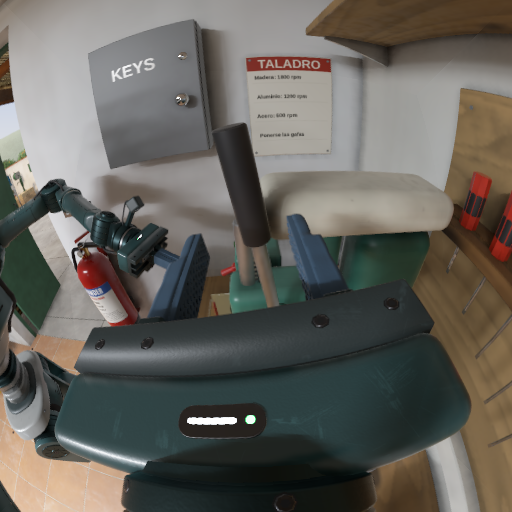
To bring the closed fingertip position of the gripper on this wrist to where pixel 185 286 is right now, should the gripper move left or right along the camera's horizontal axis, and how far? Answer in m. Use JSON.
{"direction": "left", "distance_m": 0.027}

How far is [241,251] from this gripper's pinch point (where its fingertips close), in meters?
0.127

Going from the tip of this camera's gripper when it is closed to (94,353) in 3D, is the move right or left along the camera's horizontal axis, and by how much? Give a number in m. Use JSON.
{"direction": "left", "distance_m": 0.047}

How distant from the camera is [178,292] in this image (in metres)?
0.102

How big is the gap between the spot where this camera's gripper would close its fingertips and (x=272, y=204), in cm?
7.0

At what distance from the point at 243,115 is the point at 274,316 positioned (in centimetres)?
66.6

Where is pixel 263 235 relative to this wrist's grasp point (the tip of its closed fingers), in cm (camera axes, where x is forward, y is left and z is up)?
(4.3, -1.2, 0.5)

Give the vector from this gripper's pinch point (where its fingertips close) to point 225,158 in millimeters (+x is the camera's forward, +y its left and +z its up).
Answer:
(3, 15, 56)

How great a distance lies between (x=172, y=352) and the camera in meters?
0.059

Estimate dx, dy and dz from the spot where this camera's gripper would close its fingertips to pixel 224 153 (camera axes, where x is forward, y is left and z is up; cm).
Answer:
(0.0, 1.5, 5.9)

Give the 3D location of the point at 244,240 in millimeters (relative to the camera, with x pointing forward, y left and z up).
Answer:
(200, 10, 13)

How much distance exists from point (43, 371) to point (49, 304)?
2.168m

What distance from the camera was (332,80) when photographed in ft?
1.709

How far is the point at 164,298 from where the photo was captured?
9.9 cm

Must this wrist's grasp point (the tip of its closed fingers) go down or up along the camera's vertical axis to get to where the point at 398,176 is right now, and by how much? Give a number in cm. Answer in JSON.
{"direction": "up", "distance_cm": 8.8}

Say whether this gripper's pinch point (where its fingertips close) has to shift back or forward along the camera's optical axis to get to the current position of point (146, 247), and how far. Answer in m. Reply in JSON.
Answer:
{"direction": "forward", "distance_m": 0.254}

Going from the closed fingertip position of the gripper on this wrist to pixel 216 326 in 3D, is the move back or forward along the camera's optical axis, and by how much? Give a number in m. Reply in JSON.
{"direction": "back", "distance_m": 0.088}

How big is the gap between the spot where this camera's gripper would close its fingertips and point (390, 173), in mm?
229

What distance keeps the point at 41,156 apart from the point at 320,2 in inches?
41.09

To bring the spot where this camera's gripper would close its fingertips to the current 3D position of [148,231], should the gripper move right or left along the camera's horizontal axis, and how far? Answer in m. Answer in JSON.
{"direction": "left", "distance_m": 0.207}
